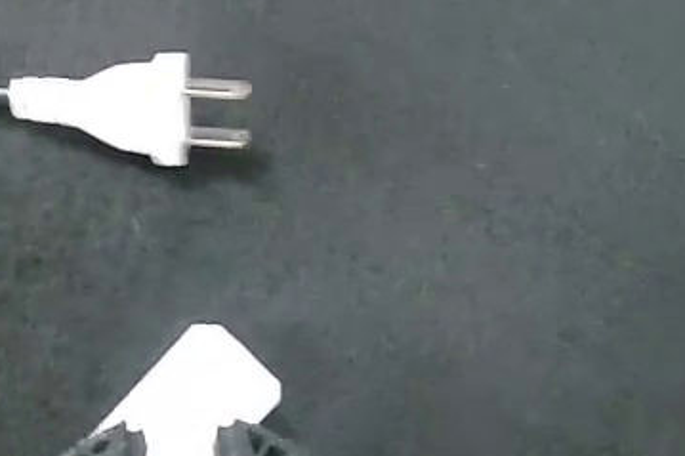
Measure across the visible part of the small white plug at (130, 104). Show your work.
True size ≈ 2.0 cm
Opposite edges: (126, 63), (135, 152)
Size in pixels = √((135 − 126)² + (152 − 63)²) = 89 px
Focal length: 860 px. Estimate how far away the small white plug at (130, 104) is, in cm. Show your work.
Distance = focal length × true size / size in pixels = 860 × 2.0 / 89 = 19.3 cm
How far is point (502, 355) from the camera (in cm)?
20.1
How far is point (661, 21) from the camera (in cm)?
22.3
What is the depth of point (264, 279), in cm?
20.2
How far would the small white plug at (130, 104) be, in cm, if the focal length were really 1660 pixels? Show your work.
Distance = focal length × true size / size in pixels = 1660 × 2.0 / 89 = 37.3 cm
